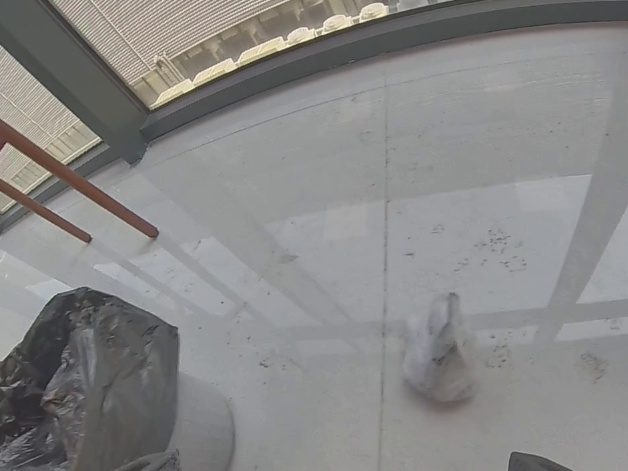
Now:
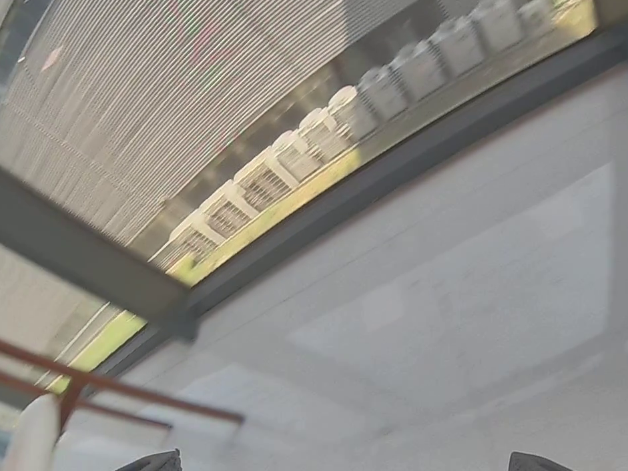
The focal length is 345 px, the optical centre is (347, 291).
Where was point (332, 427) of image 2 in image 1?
[234, 251]
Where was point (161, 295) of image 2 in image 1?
[122, 112]
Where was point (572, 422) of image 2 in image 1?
[477, 290]
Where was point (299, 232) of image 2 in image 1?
[270, 73]
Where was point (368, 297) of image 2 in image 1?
[314, 140]
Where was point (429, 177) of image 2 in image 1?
[416, 53]
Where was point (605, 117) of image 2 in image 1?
[608, 52]
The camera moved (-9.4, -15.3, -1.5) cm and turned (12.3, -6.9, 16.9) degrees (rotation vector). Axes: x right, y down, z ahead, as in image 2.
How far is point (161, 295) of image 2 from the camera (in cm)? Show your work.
Match in image 1: (122, 112)
Lens distortion: too large to triangulate
Depth ≈ 100.3 cm
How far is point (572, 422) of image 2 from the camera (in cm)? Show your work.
Match in image 1: (477, 290)
Lens distortion: too large to triangulate
Depth ≈ 41.2 cm
